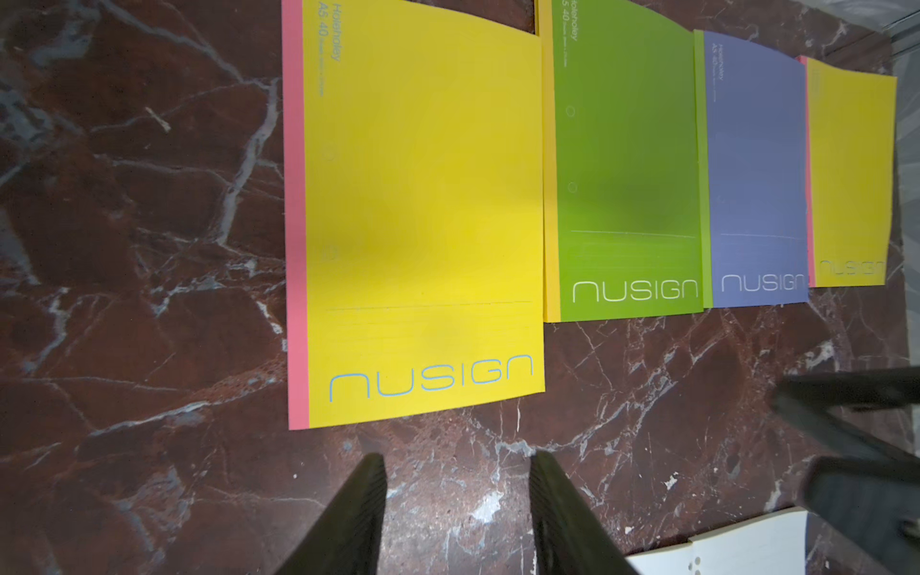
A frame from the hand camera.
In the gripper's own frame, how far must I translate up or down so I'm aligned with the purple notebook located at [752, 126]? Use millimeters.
For the arm to point straight at the purple notebook located at [752, 126], its up/down shift in the gripper frame is 78 mm up.

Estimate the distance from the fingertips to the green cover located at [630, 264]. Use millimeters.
Around 191 mm to the green cover located at [630, 264].

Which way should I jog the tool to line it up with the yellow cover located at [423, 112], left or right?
Looks like left.

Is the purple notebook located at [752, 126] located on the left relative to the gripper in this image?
nope

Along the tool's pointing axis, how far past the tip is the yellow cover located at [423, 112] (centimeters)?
Estimated 14.3 cm.

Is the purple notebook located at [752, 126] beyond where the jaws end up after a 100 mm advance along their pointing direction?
yep

